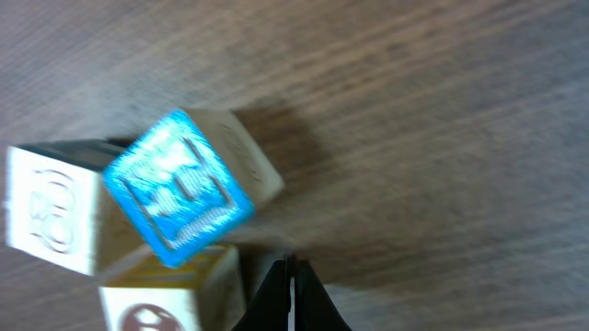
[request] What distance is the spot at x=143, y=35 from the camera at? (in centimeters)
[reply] 9.9
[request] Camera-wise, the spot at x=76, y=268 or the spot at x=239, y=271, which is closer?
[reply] spot at x=76, y=268
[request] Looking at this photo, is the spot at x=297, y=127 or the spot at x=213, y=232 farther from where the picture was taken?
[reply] spot at x=297, y=127
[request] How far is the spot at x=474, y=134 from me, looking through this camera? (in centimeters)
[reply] 8.3
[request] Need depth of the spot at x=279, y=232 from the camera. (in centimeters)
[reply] 9.9
